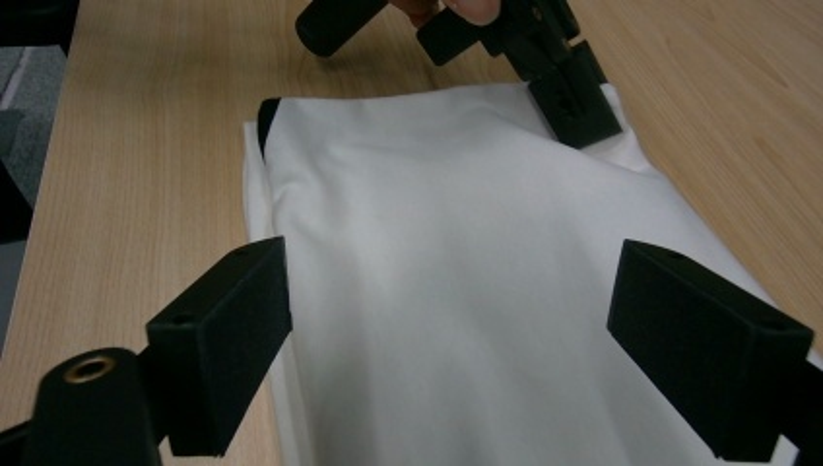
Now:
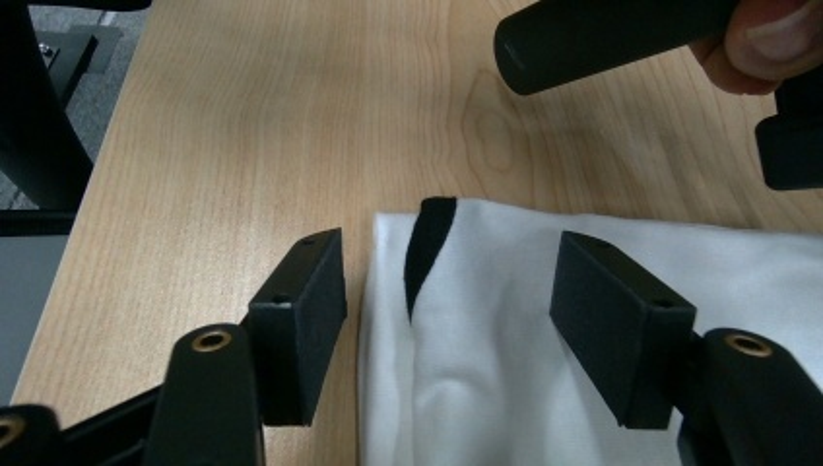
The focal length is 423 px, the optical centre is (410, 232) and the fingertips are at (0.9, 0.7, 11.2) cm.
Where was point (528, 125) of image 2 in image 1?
[341, 73]
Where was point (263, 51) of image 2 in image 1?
[159, 53]
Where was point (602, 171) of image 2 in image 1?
[388, 91]
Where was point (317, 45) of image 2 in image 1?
[196, 46]
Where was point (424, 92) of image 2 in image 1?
[271, 62]
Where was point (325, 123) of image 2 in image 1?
[207, 87]
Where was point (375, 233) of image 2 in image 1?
[245, 136]
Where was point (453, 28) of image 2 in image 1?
[288, 26]
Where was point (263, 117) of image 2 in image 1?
[165, 90]
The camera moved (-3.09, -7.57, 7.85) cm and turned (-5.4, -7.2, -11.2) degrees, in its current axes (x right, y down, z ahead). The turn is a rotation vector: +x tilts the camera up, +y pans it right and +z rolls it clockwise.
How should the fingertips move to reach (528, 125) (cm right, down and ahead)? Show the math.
In image 1: (341, 73)
Lens distortion: small
Corrected for the turn = (341, 73) rotated by (5.4, 7.2, 11.2) degrees = (430, 22)
Shift in y = 22 - 125 = -103 px
Pixels from centre = 22 - 232 = -210 px
Depth = (focal length * move down - pixels from centre * move ahead) / shift = (423 * (-7.57) - (-210) * 7.85) / (-103) = (-3202.11 - (-1648.5)) / (-103) = -1553.61 / (-103) = 15.1 cm
Right of the camera = (x - centre x) * depth / focal length = (528 - 410) * 15.1 / 423 = 4.2 cm
Down from the camera = (y - centre y) * depth / focal length = (125 - 232) * 15.1 / 423 = -3.8 cm
Offset = (right, down, depth) - fingertips = (4.2, -3.8, 15.1) - (0.9, 0.7, 11.2) = (3.3, -4.5, 3.9) cm
Is that point where the fingertips would close? no
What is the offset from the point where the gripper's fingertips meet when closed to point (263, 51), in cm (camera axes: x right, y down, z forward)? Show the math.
In image 1: (159, 53)
Lens distortion: small
Corrected for the turn = (159, 53) rotated by (5.4, 7.2, 11.2) degrees = (258, -24)
Shift in y = -24 - 51 = -75 px
Pixels from centre = -24 - 232 = -256 px
Depth = (focal length * move down - pixels from centre * move ahead) / shift = (423 * (-7.57) - (-256) * 7.85) / (-75) = (-3202.11 - (-2009.6)) / (-75) = -1192.51 / (-75) = 15.9 cm
Right of the camera = (x - centre x) * depth / focal length = (263 - 410) * 15.9 / 423 = -5.5 cm
Down from the camera = (y - centre y) * depth / focal length = (51 - 232) * 15.9 / 423 = -6.8 cm
Offset = (right, down, depth) - fingertips = (-5.5, -6.8, 15.9) - (0.9, 0.7, 11.2) = (-6.4, -7.5, 4.7) cm
Is that point where the fingertips would close? no
